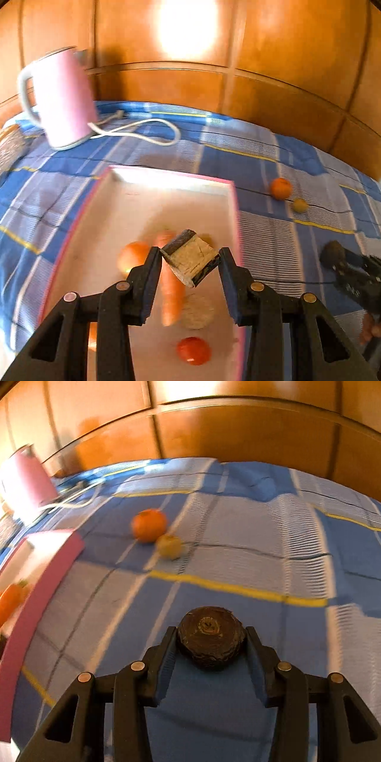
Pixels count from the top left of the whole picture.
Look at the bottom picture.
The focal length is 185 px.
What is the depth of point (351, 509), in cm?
21.7
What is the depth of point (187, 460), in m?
0.322
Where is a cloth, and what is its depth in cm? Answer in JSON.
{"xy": [274, 541], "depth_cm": 18.4}
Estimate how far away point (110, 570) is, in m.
0.177
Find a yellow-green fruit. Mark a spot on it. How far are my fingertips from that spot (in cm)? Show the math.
Where the fingertips would meet: pixel (211, 632), depth ≈ 12.9 cm
Yellow-green fruit: pixel (169, 546), depth ≈ 16.8 cm
Ahead = object depth - fingertip depth = 16.8 - 12.9 = 3.9 cm
Right of the fingertips ≈ -3.9 cm
Down from the fingertips ≈ -7.0 cm
Distance = √(ahead² + right² + down²) = √(3.9² + (-3.9)² + (-7.0)²) = 8.9 cm
